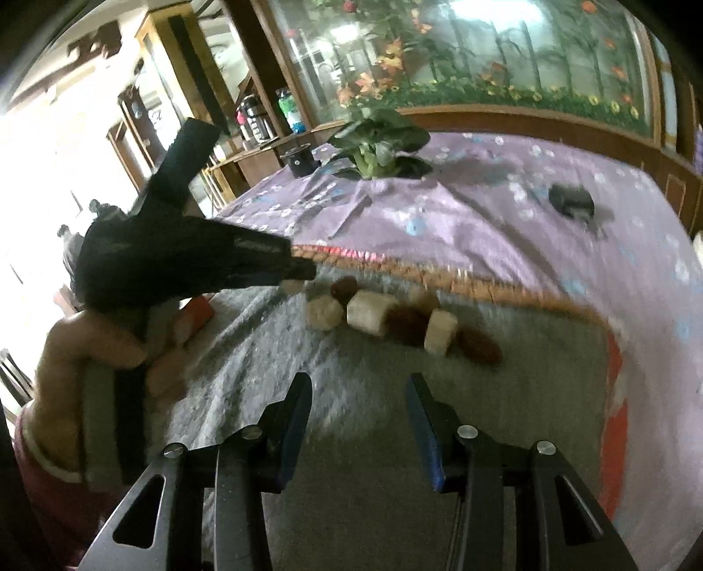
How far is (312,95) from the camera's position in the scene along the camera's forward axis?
1142 millimetres

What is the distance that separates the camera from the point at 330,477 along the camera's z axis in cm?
13.2

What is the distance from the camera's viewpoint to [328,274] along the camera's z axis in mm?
244

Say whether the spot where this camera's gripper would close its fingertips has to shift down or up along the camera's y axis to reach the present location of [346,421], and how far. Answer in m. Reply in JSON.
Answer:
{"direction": "down", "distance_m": 0.029}

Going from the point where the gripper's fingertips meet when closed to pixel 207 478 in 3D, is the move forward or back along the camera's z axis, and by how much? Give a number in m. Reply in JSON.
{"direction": "back", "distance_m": 0.069}

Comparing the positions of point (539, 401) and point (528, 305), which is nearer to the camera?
point (539, 401)

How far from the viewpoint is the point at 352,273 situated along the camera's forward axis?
0.233 m

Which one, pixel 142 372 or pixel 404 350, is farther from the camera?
pixel 404 350

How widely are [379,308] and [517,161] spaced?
0.377 m

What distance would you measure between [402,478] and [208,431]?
0.143 metres

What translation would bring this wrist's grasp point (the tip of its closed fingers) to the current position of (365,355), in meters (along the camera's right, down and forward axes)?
(0.007, -0.007, 0.052)

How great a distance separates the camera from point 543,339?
5.55 inches

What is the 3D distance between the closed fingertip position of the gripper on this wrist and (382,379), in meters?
0.040

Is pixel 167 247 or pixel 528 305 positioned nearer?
pixel 167 247

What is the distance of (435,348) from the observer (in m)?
0.156

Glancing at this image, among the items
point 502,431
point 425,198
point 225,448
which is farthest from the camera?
point 425,198

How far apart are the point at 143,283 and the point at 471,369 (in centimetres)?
17.6

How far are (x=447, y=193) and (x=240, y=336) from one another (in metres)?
0.267

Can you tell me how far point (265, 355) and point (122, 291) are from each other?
0.137 m

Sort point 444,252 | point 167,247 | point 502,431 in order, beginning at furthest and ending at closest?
point 444,252 > point 502,431 > point 167,247

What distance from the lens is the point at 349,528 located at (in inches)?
4.30

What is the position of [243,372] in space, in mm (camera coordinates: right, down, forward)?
(-89, 48, 201)

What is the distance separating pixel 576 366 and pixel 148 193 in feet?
0.810

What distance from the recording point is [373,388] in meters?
0.163

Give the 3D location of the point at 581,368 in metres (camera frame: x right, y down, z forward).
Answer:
(0.136, 0.034, 0.117)

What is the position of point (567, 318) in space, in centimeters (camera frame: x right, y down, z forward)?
(13.9, 0.4, 13.7)

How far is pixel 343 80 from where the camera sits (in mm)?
1016
